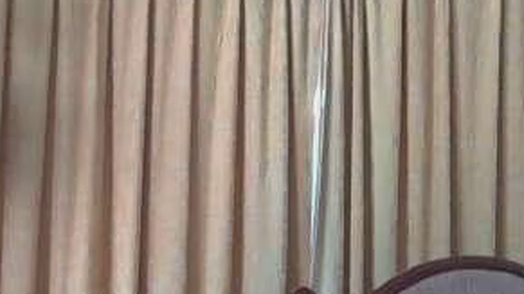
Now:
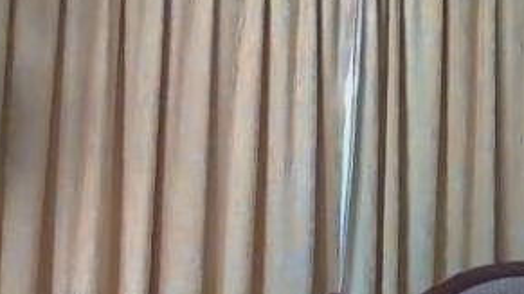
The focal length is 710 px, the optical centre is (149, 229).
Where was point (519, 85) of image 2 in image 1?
[472, 95]
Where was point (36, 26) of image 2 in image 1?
[31, 46]
